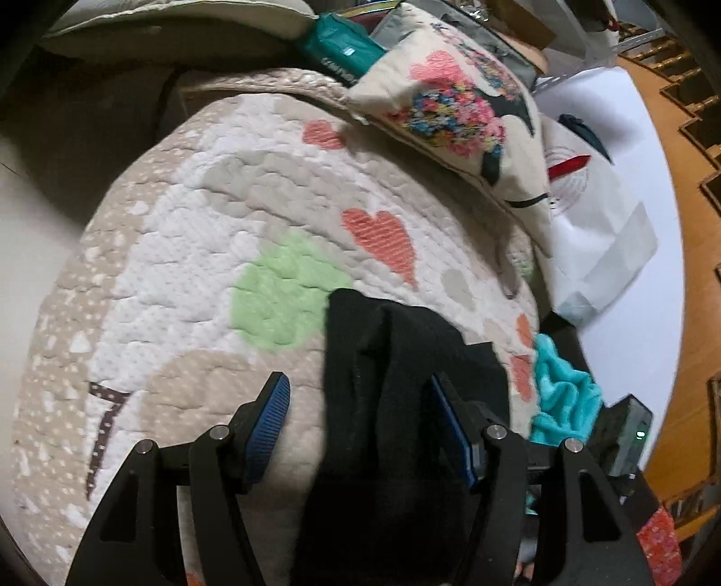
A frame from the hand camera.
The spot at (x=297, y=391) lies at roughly 6 inches from the camera.
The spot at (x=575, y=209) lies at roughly 17 inches from the camera.
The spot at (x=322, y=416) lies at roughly 6 inches from the camera.
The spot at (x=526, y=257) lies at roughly 21 inches from the camera.
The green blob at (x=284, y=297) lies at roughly 6 inches from the camera.
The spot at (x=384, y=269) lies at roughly 9 inches from the camera.
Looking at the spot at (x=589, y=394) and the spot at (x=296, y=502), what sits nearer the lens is the spot at (x=296, y=502).
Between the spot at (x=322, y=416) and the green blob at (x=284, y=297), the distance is 3 inches.
